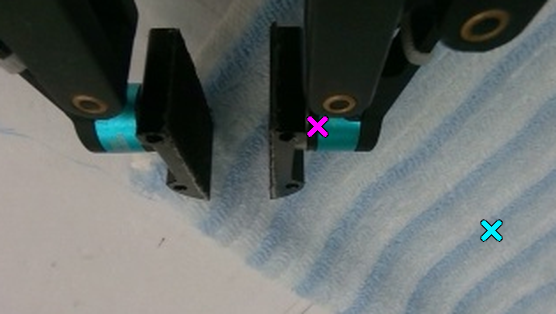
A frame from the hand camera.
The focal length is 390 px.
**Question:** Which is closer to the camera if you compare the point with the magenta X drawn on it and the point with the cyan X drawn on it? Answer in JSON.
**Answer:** {"result": "point with the magenta X drawn on it"}

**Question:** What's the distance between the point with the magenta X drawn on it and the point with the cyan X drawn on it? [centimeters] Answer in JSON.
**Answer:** {"result_cm": 8.9}

